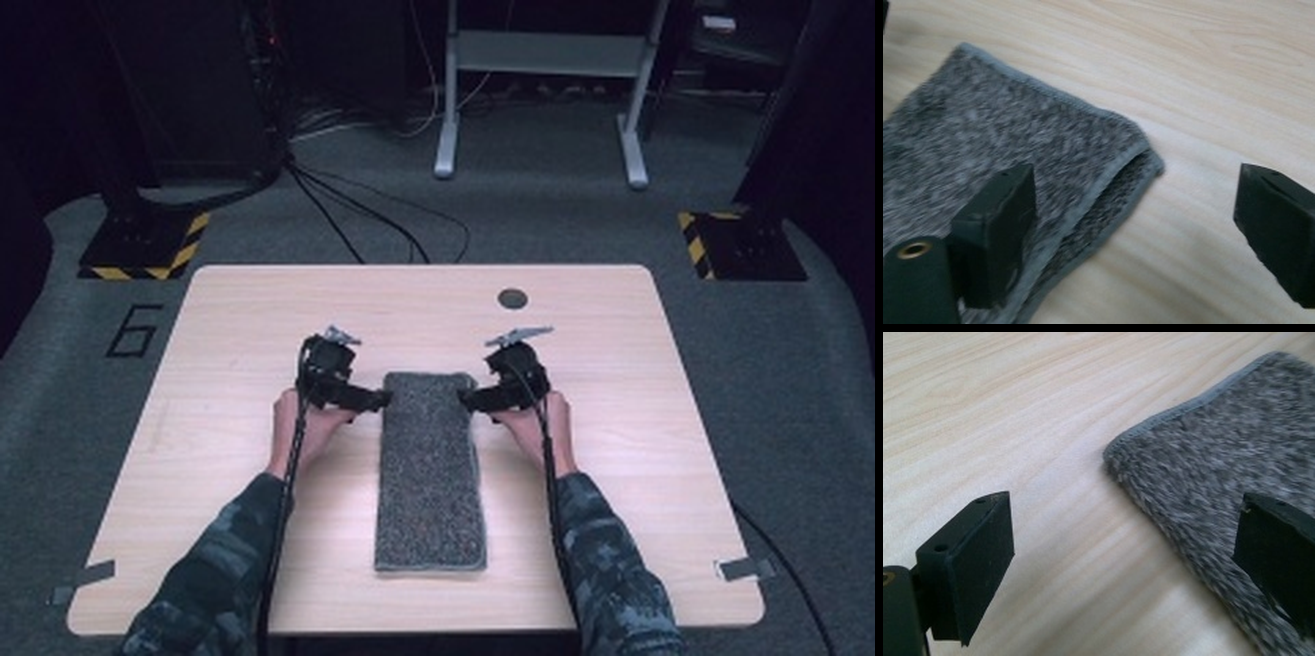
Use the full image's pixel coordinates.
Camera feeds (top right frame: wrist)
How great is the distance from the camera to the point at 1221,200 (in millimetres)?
128

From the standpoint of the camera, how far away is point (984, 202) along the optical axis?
0.07 meters

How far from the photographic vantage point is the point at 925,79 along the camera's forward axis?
190 mm

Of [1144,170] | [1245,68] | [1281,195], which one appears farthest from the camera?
[1245,68]

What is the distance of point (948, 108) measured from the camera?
0.16m

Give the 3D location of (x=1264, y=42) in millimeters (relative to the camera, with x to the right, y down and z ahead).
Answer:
(94, -68, 163)

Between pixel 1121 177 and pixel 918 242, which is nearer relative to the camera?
pixel 918 242

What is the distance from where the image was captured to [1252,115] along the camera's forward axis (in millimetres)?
144

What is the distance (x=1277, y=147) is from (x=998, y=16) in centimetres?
19.5

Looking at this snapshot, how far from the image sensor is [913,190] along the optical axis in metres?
0.15

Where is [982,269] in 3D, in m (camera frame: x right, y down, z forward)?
(-0.026, 0.024, 0.065)

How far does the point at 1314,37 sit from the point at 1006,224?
0.19 m

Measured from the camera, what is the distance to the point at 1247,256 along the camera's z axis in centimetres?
11.6

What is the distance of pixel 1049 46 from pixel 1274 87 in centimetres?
13.2

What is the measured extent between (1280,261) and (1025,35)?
188 millimetres

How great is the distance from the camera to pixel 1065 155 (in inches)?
5.55

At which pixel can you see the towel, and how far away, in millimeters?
[960,155], 153 millimeters

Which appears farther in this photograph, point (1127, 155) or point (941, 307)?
point (1127, 155)
